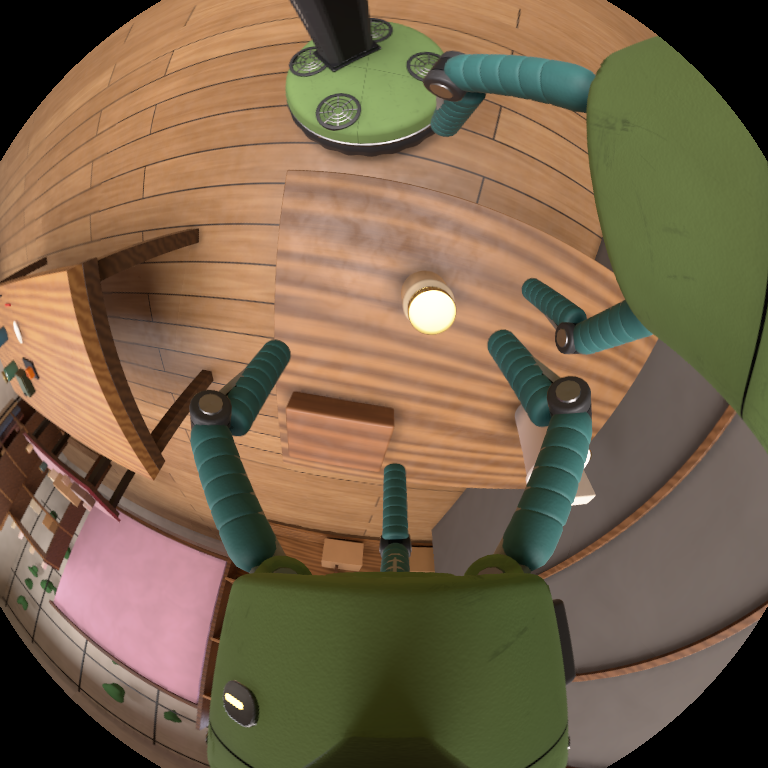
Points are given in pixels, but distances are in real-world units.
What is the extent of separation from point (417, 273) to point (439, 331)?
10.6cm

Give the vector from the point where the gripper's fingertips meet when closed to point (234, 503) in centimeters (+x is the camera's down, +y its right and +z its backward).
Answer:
(2.3, -4.0, 7.7)

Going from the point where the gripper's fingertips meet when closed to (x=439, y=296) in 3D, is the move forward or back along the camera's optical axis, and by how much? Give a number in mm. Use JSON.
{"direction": "forward", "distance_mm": 195}

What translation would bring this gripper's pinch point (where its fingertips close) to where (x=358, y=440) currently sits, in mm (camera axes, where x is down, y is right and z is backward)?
(111, -56, -414)

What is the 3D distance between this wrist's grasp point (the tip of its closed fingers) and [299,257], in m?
0.360

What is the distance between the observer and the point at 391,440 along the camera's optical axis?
629mm

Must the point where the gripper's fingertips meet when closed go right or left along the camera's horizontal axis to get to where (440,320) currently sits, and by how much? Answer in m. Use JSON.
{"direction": "right", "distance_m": 0.072}

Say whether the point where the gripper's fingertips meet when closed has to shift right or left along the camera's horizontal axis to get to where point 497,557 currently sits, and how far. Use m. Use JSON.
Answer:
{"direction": "right", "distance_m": 0.021}

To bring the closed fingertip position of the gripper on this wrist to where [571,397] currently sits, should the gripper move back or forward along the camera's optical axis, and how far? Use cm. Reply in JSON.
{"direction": "back", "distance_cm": 6.9}

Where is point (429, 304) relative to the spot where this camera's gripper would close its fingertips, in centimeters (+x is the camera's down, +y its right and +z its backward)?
(-10.9, 5.5, -20.2)

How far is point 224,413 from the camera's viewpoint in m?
0.069

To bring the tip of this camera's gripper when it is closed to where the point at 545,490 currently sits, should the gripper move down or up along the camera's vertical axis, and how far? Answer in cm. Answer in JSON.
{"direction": "down", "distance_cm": 1.8}

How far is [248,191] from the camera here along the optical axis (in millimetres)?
799

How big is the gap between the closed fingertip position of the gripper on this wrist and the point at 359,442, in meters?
0.436

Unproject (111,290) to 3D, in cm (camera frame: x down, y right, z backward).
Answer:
(-58.7, -171.2, -97.4)

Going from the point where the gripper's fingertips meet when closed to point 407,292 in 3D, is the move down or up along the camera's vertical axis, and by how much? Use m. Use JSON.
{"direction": "up", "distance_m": 0.133}

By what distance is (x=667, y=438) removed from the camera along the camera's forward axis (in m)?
0.499

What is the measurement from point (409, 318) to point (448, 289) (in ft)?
0.234

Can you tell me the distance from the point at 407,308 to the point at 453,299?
68 mm

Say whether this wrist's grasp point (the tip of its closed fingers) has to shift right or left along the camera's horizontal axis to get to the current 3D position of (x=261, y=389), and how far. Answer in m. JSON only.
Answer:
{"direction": "left", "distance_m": 0.046}
